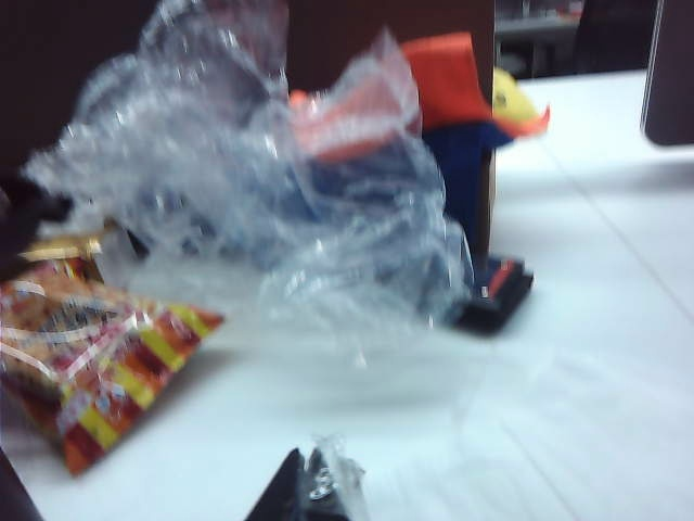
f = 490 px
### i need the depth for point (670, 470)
Around 25.9 cm.

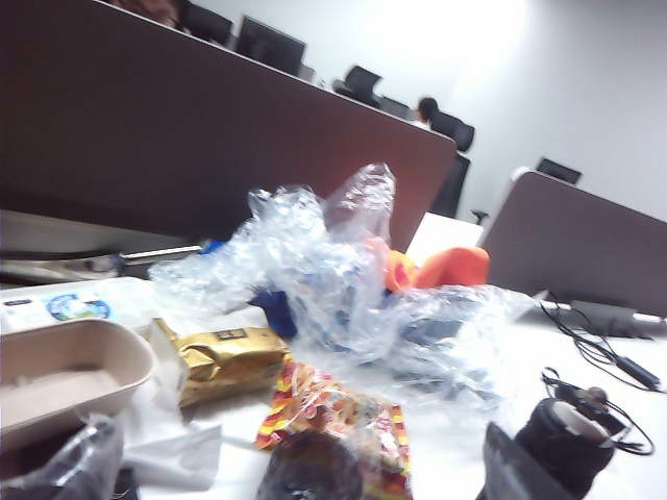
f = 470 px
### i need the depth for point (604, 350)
Around 118.5 cm.

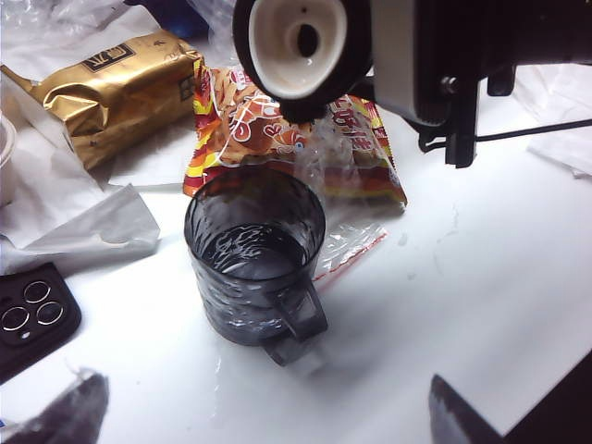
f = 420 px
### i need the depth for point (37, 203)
Around 32.1 cm.

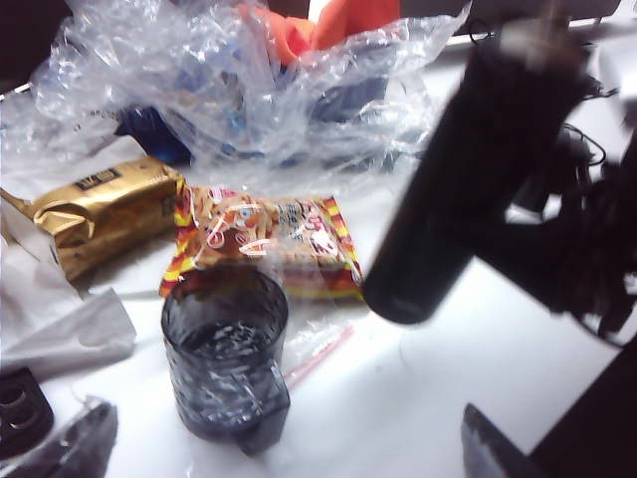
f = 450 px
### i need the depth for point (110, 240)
Around 40.6 cm.

